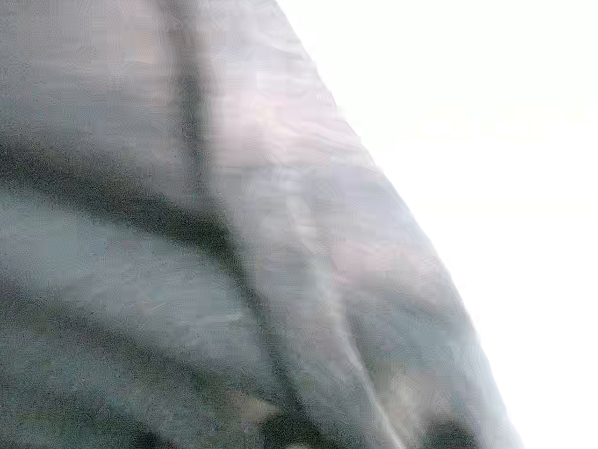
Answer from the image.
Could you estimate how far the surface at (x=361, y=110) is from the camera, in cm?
I'd estimate 10.6 cm.
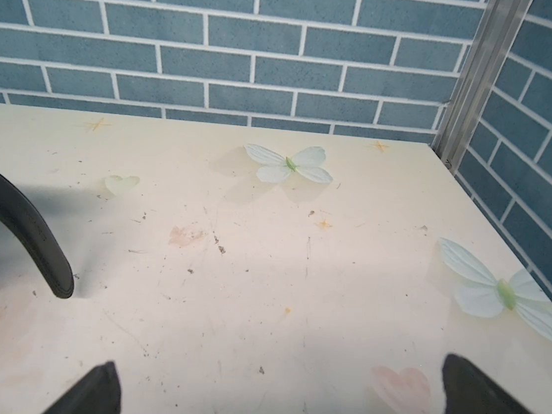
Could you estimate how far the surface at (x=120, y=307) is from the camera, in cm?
I'd estimate 23.2 cm.
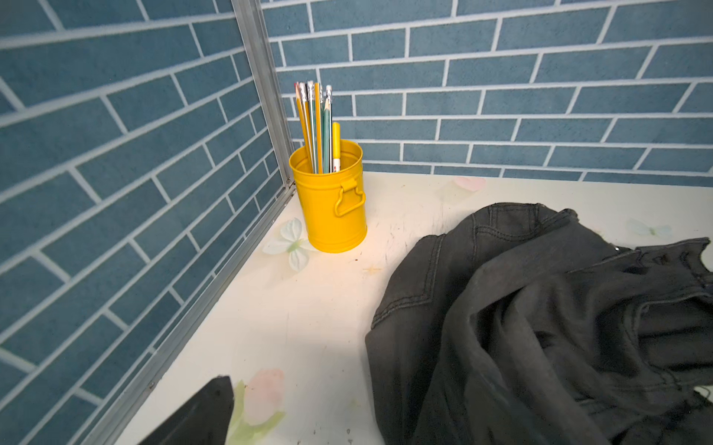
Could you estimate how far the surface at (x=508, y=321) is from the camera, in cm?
I'd estimate 18.7 cm.
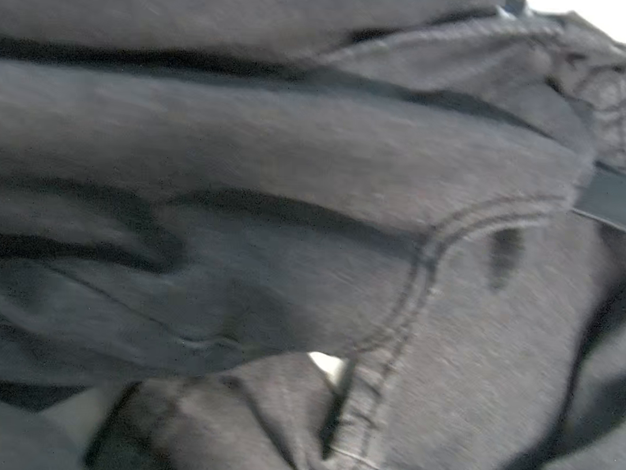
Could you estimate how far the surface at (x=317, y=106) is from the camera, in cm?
I'd estimate 9.7 cm.
